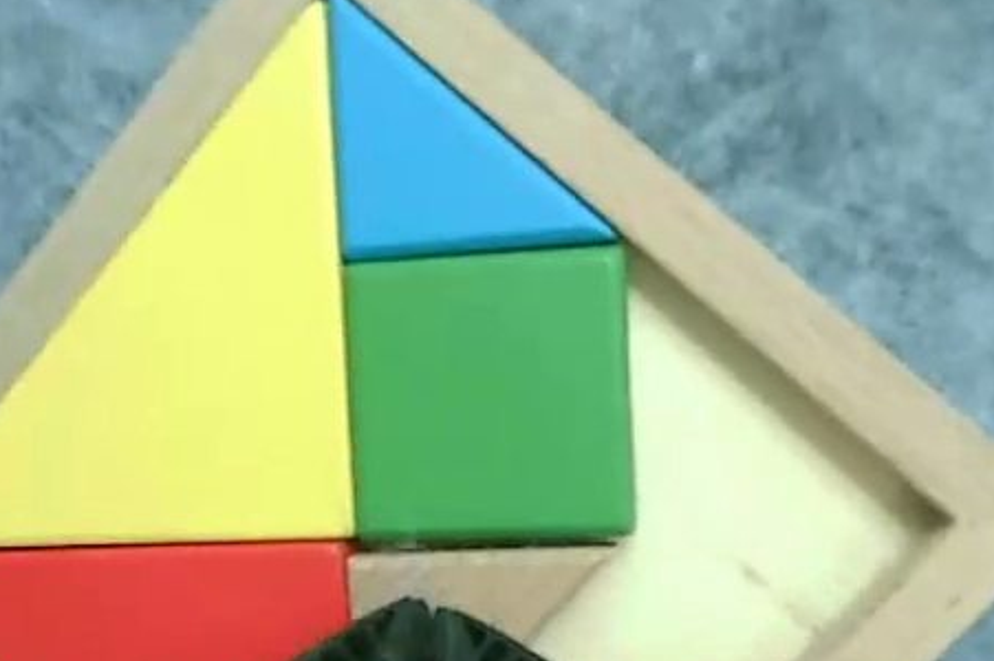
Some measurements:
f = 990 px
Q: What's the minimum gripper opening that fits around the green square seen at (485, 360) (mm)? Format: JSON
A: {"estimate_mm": 36}
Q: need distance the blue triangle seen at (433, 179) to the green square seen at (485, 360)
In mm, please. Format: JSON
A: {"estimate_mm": 24}
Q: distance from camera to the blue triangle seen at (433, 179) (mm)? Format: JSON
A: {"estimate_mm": 125}
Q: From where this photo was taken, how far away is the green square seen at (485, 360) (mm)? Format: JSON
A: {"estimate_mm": 126}
